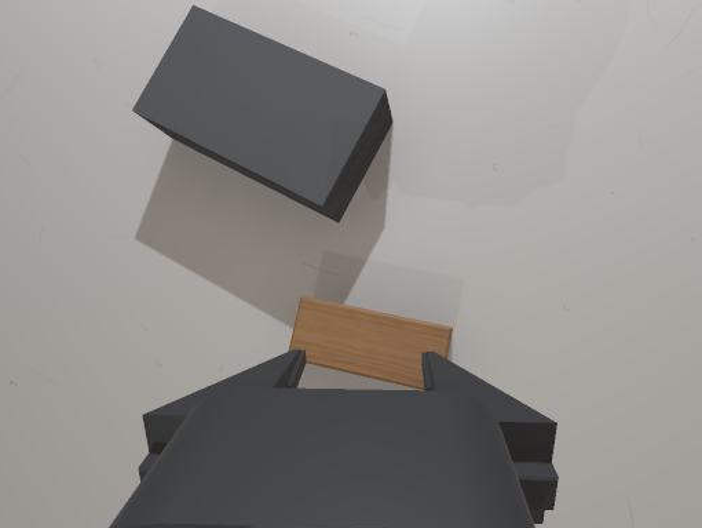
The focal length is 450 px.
From where the picture was taken, the block seen at (x=366, y=341) is about 8.2 inches away.
The additional distance from the camera to pixel (x=51, y=146), beyond pixel (x=233, y=148), is 2.5 inches.
Between pixel (x=324, y=126) and pixel (x=386, y=450), the more distant from the lens is pixel (x=324, y=126).
The camera sees pixel (x=274, y=175) at a depth of 8.5 inches.
The camera is separated from pixel (x=211, y=232) by 10.2 inches.
distance from pixel (x=324, y=126) to pixel (x=233, y=148) is roughly 1.8 inches
